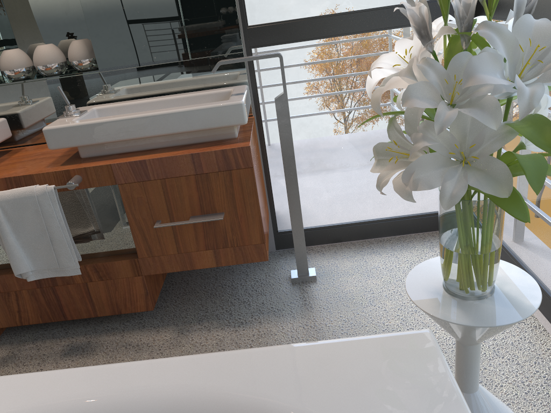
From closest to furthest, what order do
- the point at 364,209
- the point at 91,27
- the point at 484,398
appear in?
the point at 484,398 < the point at 91,27 < the point at 364,209

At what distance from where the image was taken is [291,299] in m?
2.03

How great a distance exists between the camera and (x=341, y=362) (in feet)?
3.12

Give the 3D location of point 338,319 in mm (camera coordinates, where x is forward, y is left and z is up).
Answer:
(1864, -247, -461)

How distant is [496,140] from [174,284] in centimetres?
172

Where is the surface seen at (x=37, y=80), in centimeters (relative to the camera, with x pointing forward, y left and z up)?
(207, 103, 52)

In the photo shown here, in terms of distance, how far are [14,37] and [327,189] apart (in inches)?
206

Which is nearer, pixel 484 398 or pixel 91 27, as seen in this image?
pixel 484 398

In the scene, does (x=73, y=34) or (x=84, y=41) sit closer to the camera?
(x=84, y=41)

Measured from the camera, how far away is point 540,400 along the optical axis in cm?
140

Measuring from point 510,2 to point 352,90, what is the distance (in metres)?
5.99

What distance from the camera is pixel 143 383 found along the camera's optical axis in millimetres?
970

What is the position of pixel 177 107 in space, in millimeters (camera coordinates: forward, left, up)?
(1751, 360, 345)

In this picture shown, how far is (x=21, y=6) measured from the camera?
7.05ft

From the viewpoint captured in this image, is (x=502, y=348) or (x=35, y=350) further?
(x=35, y=350)

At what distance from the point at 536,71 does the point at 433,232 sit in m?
1.62

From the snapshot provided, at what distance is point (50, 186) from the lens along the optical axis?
168cm

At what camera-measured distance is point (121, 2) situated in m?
1.93

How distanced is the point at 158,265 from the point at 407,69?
134 cm

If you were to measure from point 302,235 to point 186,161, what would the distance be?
620 millimetres

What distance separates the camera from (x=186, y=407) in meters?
0.91

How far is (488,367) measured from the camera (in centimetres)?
154

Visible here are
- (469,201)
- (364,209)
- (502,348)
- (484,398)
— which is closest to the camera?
(469,201)
